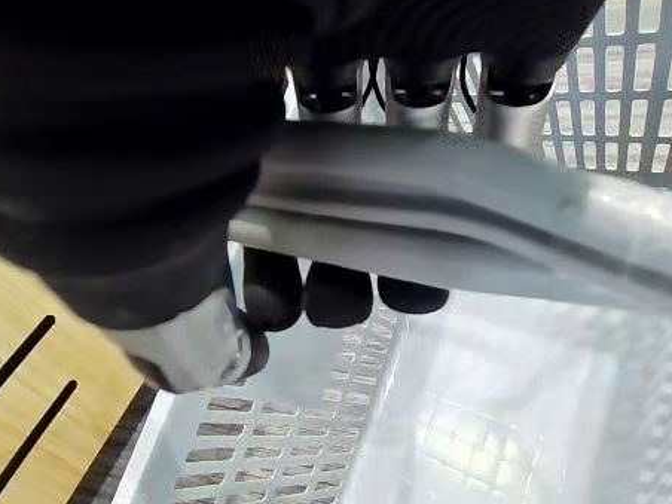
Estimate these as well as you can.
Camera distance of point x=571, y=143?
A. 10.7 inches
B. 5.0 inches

A. 10.7 inches

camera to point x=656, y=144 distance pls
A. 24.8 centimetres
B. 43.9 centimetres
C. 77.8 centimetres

A. 24.8 centimetres

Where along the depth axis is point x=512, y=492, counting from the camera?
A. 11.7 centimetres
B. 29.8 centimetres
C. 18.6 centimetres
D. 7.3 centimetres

B. 29.8 centimetres

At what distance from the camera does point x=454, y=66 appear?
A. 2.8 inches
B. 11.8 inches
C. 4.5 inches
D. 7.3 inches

C. 4.5 inches

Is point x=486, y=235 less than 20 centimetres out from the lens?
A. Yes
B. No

A. Yes

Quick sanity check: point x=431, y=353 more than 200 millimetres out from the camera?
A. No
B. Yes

B. Yes

